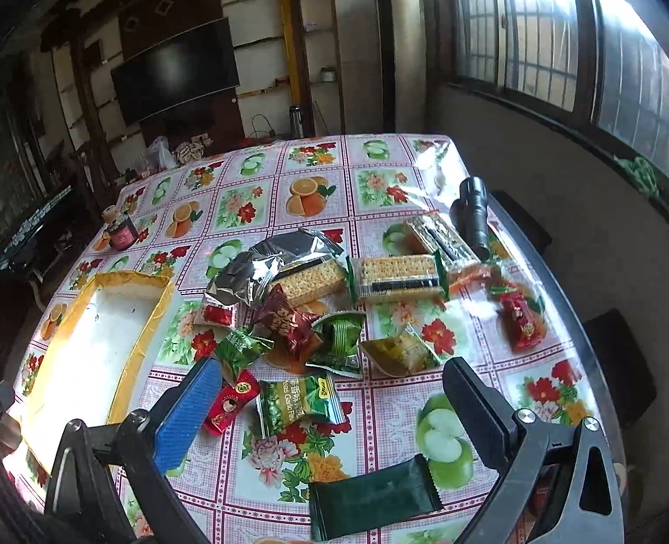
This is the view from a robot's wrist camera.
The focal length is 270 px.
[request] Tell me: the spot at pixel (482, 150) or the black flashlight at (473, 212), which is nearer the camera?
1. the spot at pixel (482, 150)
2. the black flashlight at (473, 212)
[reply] 2
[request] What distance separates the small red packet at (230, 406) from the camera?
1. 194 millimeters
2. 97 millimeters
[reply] 1
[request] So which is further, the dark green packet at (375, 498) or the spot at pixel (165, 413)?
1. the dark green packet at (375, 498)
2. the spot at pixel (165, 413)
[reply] 1
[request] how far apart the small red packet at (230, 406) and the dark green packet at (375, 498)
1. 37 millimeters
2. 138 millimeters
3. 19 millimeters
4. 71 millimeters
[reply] 2
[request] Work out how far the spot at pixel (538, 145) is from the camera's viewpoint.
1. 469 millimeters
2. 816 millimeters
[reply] 2
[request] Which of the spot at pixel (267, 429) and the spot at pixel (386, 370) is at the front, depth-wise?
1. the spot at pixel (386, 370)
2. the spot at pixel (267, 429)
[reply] 2
